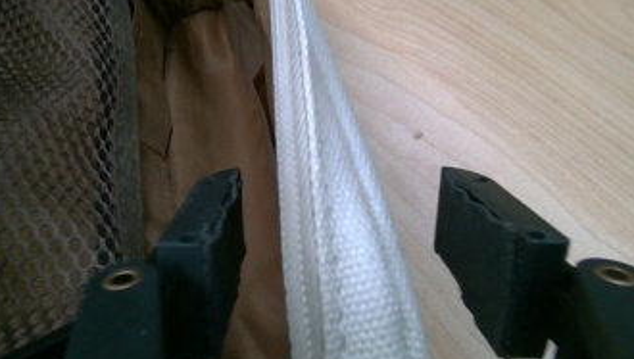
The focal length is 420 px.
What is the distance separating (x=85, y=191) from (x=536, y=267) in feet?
0.362

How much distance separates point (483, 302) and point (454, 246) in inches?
0.56

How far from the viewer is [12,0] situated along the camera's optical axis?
0.418 feet

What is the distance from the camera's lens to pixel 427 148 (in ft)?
0.571

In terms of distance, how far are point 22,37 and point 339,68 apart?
0.127 m

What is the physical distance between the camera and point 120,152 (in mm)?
128

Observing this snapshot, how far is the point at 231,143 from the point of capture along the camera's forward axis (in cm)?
17.4

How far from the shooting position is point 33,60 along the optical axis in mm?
122

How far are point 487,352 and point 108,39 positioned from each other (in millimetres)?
165

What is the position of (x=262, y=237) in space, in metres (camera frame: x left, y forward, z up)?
(0.019, 0.145, -0.020)

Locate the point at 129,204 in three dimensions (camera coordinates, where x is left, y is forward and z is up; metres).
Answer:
(0.057, 0.125, -0.008)

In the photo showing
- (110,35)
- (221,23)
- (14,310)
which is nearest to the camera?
(14,310)

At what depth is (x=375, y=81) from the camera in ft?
0.634

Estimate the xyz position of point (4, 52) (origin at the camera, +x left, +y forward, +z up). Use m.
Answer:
(0.093, 0.119, 0.038)

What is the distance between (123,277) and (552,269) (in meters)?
0.069

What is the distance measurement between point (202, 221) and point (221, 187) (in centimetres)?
1.5

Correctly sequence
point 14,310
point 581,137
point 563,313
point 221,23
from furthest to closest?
point 221,23 > point 581,137 > point 14,310 > point 563,313

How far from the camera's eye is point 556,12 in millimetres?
202

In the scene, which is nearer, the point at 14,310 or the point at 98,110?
the point at 14,310

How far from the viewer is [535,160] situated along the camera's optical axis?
166 millimetres

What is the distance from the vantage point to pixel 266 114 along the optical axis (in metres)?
0.174

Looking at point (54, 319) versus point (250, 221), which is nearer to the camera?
point (54, 319)

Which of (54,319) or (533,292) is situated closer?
(533,292)
